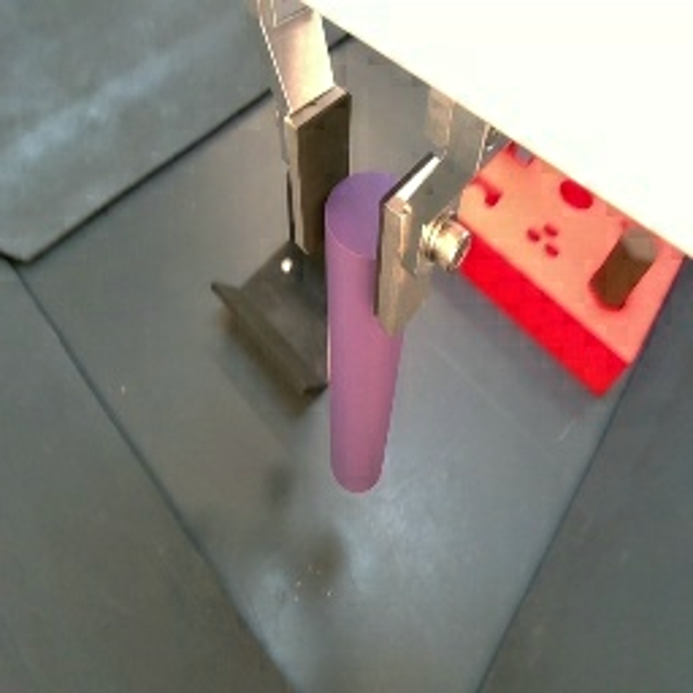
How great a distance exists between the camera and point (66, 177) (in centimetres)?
44.6

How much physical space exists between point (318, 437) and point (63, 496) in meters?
0.192

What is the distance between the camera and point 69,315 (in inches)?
16.27

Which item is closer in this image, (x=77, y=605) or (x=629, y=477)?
(x=77, y=605)

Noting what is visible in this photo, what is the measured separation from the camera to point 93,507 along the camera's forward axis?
294 millimetres

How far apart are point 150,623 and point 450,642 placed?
211mm

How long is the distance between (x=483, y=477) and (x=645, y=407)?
15.5 cm

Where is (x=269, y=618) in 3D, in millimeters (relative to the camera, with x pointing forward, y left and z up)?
(314, 52, -153)

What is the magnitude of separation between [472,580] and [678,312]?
1.002 ft

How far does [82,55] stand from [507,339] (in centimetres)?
50.3

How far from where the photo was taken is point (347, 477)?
0.779 feet

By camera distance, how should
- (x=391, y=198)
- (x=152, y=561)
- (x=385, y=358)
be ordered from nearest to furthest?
(x=391, y=198) < (x=385, y=358) < (x=152, y=561)

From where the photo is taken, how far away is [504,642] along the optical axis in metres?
0.307

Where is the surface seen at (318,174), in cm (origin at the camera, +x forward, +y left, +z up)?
(14.0, 0.7, 4.3)

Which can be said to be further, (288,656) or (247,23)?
(247,23)

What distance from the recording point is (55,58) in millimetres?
439

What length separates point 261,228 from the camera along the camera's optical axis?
1.543 ft

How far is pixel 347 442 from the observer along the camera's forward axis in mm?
211

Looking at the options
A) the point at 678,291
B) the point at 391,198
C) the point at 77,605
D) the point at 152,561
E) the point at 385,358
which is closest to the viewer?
the point at 391,198

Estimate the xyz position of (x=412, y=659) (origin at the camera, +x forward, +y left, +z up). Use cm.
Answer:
(30.7, -5.4, -17.2)

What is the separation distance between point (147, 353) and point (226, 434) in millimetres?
103

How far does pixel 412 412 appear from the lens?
387mm

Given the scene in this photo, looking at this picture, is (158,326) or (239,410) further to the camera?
(158,326)
